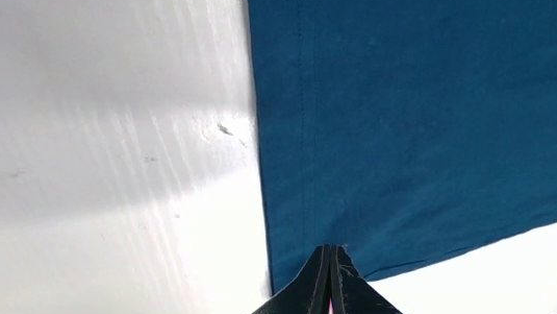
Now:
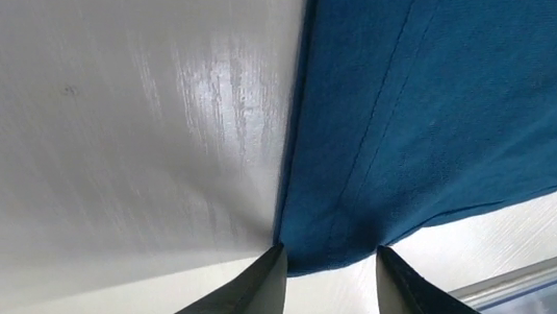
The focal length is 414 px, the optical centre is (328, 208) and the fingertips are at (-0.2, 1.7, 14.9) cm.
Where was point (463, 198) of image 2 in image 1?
[392, 257]
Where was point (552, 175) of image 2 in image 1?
[452, 240]
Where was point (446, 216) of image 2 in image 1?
[385, 271]
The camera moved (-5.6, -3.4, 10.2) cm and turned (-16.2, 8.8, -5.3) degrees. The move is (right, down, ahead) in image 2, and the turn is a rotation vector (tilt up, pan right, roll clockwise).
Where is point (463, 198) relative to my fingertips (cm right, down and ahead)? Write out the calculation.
Same point in image 1: (392, 257)
Lens distortion: small
With the camera's turn undone = (392, 257) rotated by (16.2, -8.8, 5.3) degrees = (328, 142)
Disparity in x = 328 - 463 = -135 px
Pixels from centre = 328 - 328 = 0 px
Depth = (focal length * move right - pixels from centre * move ahead) / disparity = (414 * (-5.6) - 0 * 10.2) / (-135) = (-2318.4 - 0) / (-135) = -2318.4 / (-135) = 17.2 cm
Right of the camera = (x - centre x) * depth / focal length = (463 - 328) * 17.2 / 414 = 5.6 cm
Down from the camera = (y - centre y) * depth / focal length = (198 - 208) * 17.2 / 414 = -0.4 cm
Offset = (right, down, depth) - fingertips = (5.6, -0.4, 17.2) - (-0.2, 1.7, 14.9) = (5.8, -2.1, 2.3) cm
Between the fingers? no
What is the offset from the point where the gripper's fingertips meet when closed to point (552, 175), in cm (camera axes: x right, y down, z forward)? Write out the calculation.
Same point in image 1: (452, 240)
Lens distortion: small
With the camera's turn undone = (452, 240) rotated by (16.2, -8.8, 5.3) degrees = (388, 131)
Disparity in x = 388 - 552 = -164 px
Pixels from centre = 388 - 328 = 60 px
Depth = (focal length * move right - pixels from centre * move ahead) / disparity = (414 * (-5.6) - 60 * 10.2) / (-164) = (-2318.4 - 612) / (-164) = -2930.4 / (-164) = 17.9 cm
Right of the camera = (x - centre x) * depth / focal length = (552 - 328) * 17.9 / 414 = 9.7 cm
Down from the camera = (y - centre y) * depth / focal length = (175 - 208) * 17.9 / 414 = -1.4 cm
Offset = (right, down, depth) - fingertips = (9.7, -1.4, 17.9) - (-0.2, 1.7, 14.9) = (9.9, -3.1, 3.0) cm
Between the fingers? no
